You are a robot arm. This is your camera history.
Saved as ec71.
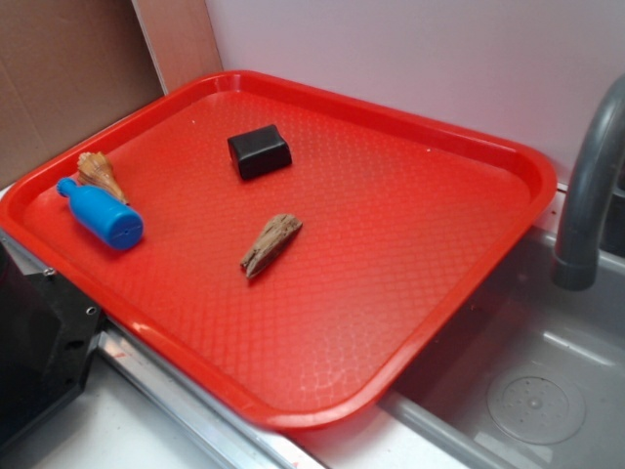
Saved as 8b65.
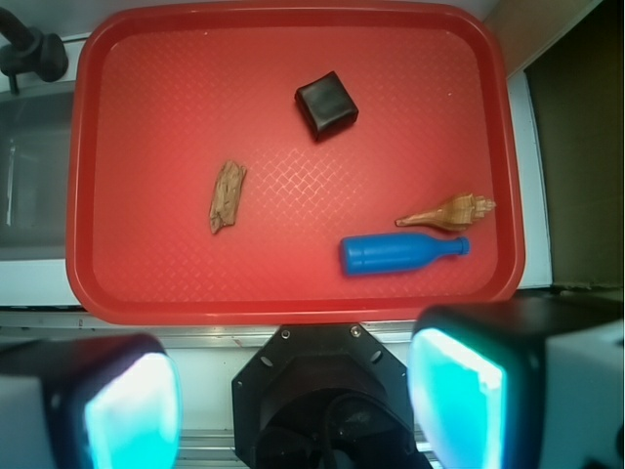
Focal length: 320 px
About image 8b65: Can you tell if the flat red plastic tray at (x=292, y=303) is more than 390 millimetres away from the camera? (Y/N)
N

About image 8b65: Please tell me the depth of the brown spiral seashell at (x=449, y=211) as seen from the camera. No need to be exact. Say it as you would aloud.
two hundred seventy-six millimetres

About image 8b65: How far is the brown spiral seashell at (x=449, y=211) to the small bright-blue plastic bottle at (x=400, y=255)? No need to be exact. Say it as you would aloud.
sixty-one millimetres

